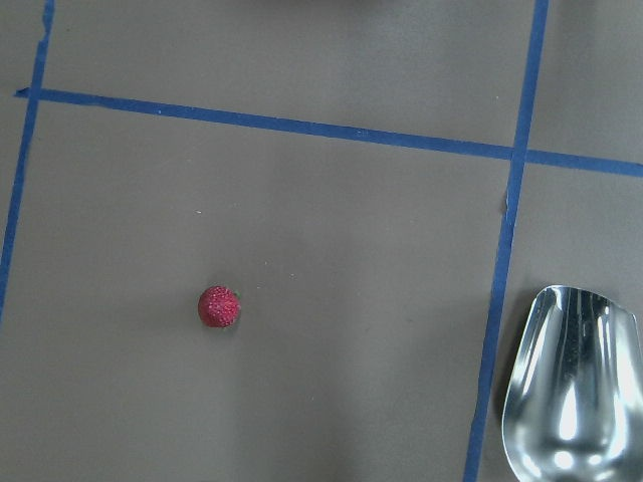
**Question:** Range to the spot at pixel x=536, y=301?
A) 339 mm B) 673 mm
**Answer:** A

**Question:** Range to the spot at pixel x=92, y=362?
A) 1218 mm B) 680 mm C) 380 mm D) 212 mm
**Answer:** C

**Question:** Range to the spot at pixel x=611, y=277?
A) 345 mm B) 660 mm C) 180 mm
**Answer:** A

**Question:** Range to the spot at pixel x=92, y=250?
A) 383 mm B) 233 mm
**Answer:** A

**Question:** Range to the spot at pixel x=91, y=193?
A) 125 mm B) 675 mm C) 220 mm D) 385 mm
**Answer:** D

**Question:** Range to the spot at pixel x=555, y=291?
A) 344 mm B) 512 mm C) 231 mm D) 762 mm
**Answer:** A

